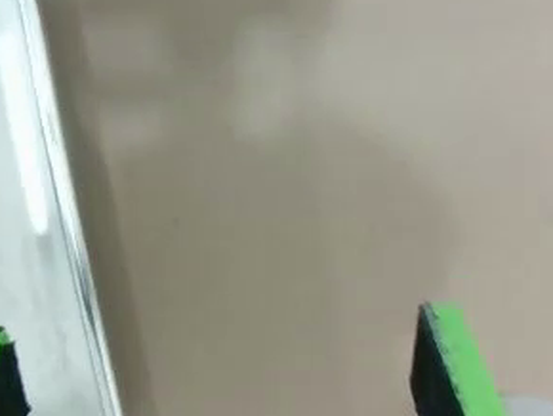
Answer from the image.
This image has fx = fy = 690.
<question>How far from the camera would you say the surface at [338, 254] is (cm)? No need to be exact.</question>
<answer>23 centimetres from the camera.</answer>
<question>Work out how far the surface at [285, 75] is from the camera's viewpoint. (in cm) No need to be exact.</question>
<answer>It's roughly 21 centimetres from the lens.</answer>
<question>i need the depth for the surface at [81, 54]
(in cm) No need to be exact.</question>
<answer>Approximately 21 centimetres.</answer>
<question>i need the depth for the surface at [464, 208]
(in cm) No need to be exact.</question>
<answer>That's 23 centimetres.</answer>
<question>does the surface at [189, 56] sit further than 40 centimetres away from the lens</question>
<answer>No</answer>
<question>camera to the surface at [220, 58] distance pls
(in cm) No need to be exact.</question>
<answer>I'd estimate 21 centimetres.</answer>
